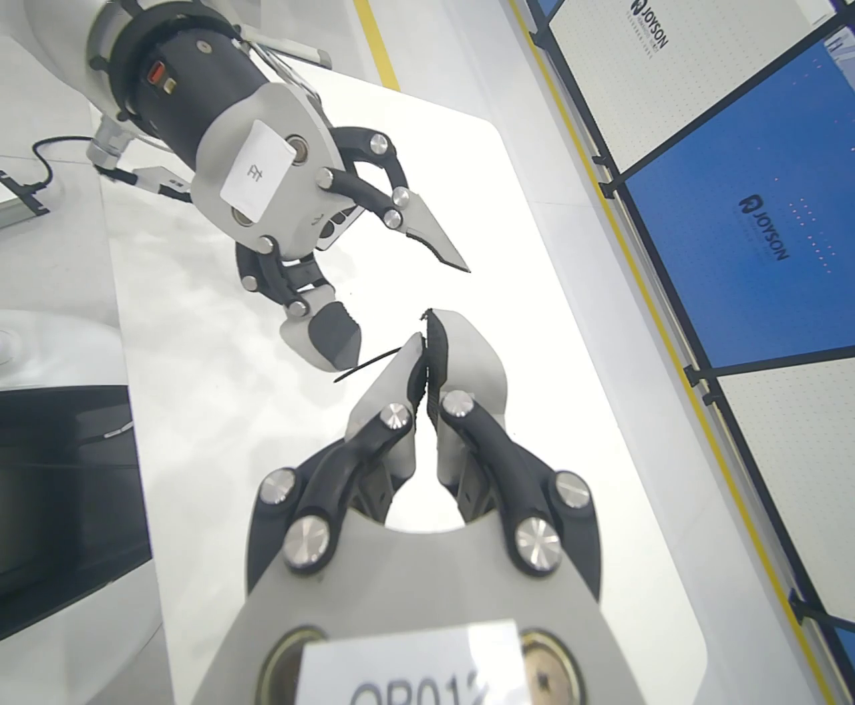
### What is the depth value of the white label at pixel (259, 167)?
13.1 cm.

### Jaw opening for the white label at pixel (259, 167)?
2.1 cm.

